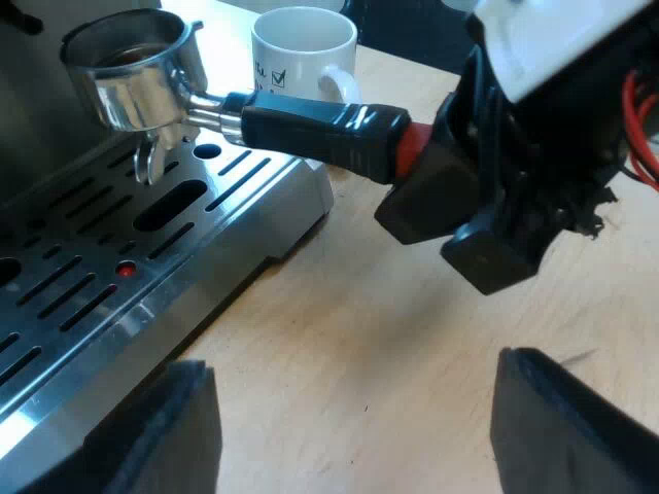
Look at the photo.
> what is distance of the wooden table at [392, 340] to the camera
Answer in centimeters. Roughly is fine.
38
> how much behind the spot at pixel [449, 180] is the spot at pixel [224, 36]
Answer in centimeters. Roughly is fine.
45
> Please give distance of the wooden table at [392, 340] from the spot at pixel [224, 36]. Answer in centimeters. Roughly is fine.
44
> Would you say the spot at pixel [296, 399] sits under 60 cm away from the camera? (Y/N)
Y
